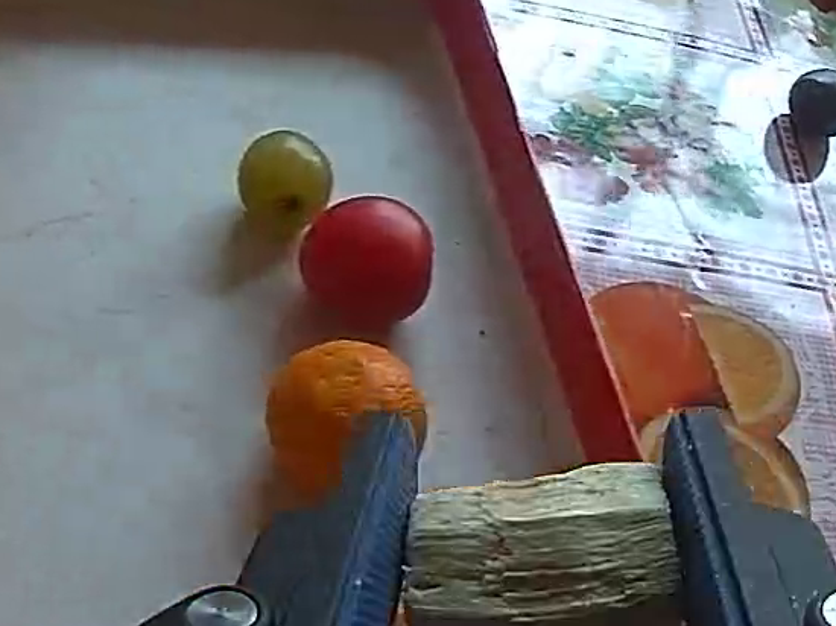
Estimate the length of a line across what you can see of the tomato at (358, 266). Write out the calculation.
Physical size: about 3.2 cm
Edge pixels: (298, 266), (433, 266)
Size in the image = 433 - 298 = 135 px
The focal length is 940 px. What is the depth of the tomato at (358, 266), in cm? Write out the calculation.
Distance = focal length * physical size / size in the image = 940 * 3.2 / 135 = 22.3 cm
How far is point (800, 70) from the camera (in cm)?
38.7
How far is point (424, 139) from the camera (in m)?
0.287
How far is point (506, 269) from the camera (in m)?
0.252
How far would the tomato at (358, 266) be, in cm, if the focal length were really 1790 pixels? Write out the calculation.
Distance = focal length * physical size / size in the image = 1790 * 3.2 / 135 = 42.4 cm
